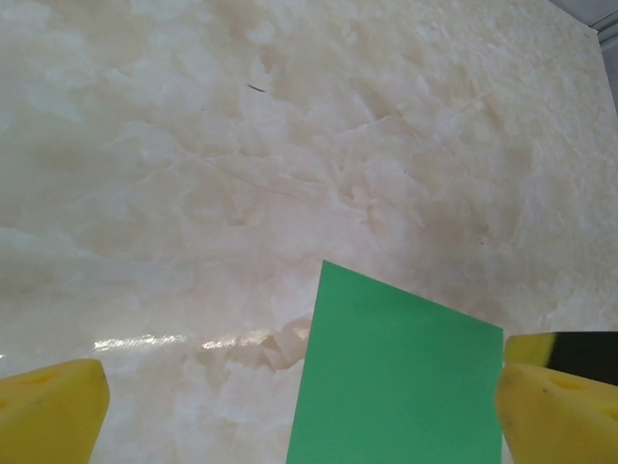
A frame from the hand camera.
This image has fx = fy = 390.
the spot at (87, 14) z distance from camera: 204 mm
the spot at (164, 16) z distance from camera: 228 mm
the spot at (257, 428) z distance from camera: 205 mm
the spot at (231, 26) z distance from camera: 251 mm
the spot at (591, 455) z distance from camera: 66 mm
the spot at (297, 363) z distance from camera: 225 mm
